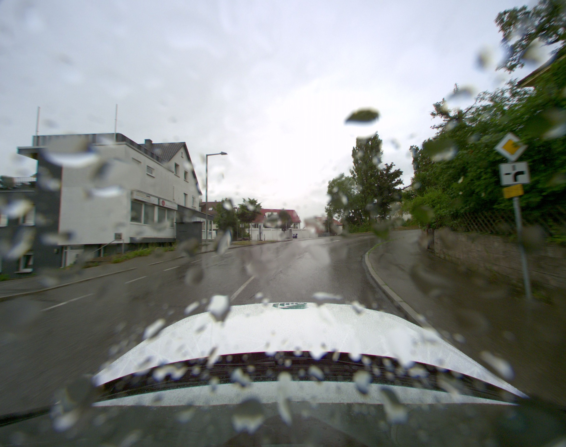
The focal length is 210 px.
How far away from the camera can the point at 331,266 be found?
7702 millimetres

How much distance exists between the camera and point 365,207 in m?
41.3

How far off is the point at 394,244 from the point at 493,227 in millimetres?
8318

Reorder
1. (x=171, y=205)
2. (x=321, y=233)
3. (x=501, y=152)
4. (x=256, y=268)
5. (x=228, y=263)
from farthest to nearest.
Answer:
(x=321, y=233)
(x=171, y=205)
(x=228, y=263)
(x=256, y=268)
(x=501, y=152)

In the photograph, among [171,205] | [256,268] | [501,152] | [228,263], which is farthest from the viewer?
[171,205]

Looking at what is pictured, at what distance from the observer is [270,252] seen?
43.1 feet

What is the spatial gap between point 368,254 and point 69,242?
17477 millimetres

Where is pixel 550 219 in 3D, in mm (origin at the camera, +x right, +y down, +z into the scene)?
(4746, -45, 3811)

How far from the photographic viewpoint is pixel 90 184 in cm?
1337

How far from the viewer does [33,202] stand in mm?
13467

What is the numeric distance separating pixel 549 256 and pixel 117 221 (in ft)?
58.4

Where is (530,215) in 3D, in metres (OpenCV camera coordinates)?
(5.28, -0.13, 4.59)

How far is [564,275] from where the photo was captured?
3.53 meters

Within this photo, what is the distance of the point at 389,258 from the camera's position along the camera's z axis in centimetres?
845

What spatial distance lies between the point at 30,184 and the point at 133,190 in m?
7.13

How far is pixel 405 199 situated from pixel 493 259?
12916mm

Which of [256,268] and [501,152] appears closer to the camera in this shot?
[501,152]

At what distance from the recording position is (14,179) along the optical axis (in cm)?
1452

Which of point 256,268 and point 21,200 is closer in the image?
point 256,268

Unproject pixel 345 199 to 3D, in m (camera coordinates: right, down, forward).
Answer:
(11.74, -4.53, 42.55)

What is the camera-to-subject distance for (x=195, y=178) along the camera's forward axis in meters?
26.4

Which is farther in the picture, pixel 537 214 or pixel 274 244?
pixel 274 244

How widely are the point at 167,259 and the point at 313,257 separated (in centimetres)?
706
